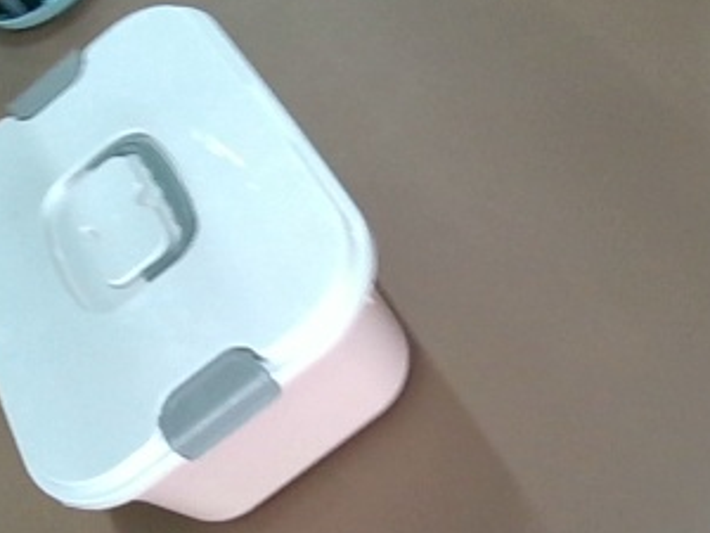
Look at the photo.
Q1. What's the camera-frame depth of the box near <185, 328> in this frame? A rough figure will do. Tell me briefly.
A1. 20in or so.

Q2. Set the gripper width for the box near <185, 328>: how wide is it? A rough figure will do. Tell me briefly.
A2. About 9in, judging by the image.

